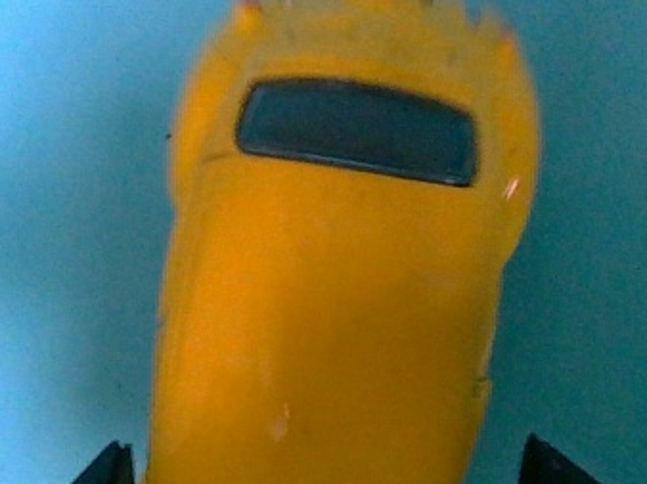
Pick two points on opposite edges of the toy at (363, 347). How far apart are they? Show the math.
True span ≈ 3.8 cm
Edge pixels: (161, 304), (487, 374)
Apparent span = √((487 − 161)² + (374 − 304)²) = 333 px
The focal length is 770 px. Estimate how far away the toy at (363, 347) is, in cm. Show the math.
Depth = focal length × true span / apparent span = 770 × 3.8 / 333 = 8.8 cm
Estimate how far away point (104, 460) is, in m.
0.09
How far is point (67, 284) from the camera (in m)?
0.13
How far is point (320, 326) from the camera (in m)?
0.08
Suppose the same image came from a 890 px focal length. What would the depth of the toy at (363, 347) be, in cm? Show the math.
Depth = focal length × true span / apparent span = 890 × 3.8 / 333 = 10.2 cm
